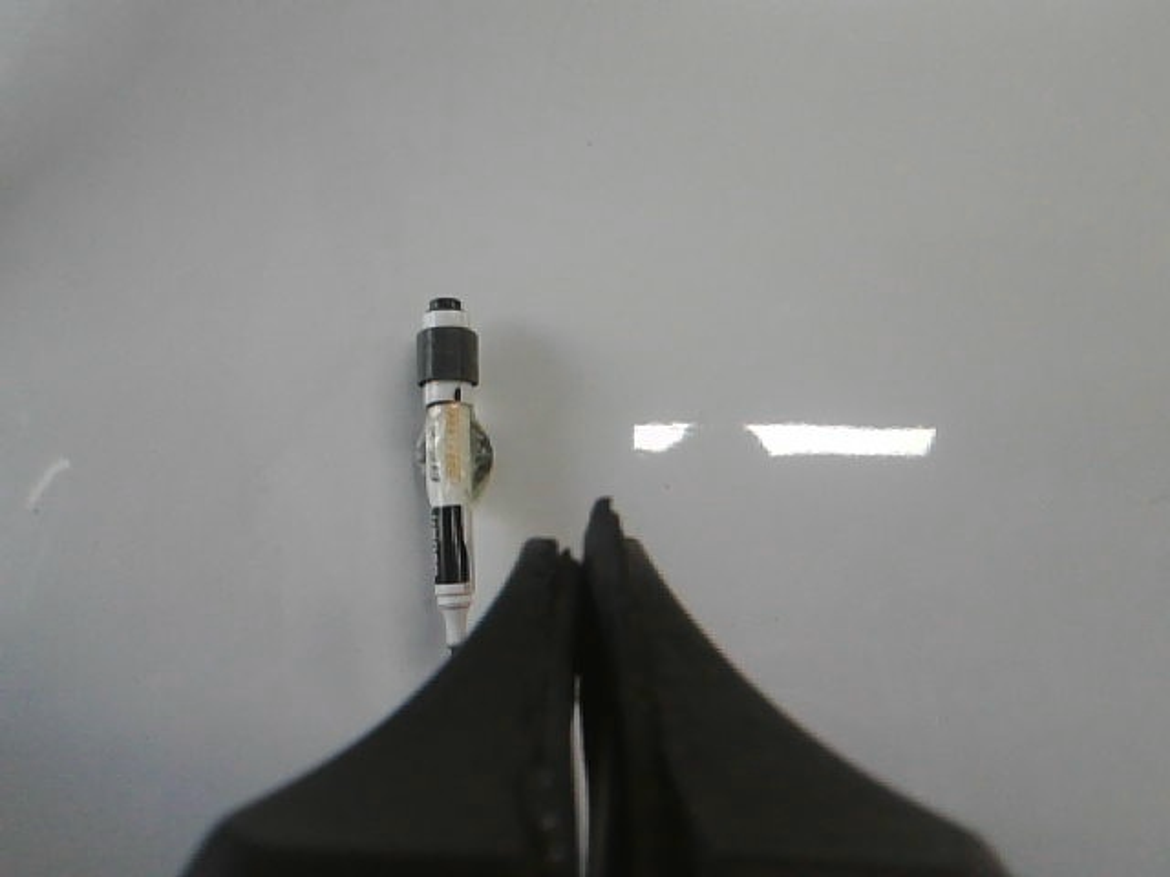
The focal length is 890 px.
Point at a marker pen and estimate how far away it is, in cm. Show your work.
Location: (448, 468)
Opposite edges: (423, 472), (491, 469)
Apparent size = √((491 - 423)² + (472 - 469)²) = 68 px
Physical size ≈ 2.8 cm
Distance = focal length × physical size / apparent size = 890 × 2.8 / 68 = 36.6 cm
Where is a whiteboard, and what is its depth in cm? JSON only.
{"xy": [913, 221], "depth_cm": 38.9}
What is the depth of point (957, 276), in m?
0.38
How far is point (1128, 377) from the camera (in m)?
0.37
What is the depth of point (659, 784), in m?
0.07
